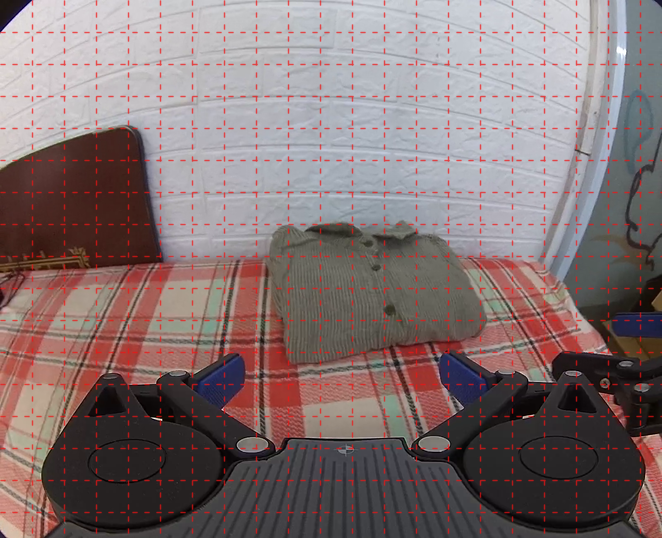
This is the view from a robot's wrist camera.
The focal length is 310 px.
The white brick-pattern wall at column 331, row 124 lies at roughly four hundred fifteen millimetres from the camera.
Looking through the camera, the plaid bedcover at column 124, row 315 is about three hundred sixty-six millimetres away.
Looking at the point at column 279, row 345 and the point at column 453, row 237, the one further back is the point at column 453, row 237.
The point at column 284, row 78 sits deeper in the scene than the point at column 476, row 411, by two hundred ninety-one millimetres.
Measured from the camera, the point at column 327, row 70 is three hundred sixty-five millimetres away.
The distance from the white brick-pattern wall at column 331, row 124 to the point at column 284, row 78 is one hundred millimetres.
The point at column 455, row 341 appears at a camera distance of three hundred sixty-six millimetres.
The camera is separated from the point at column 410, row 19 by three hundred twenty-two millimetres.
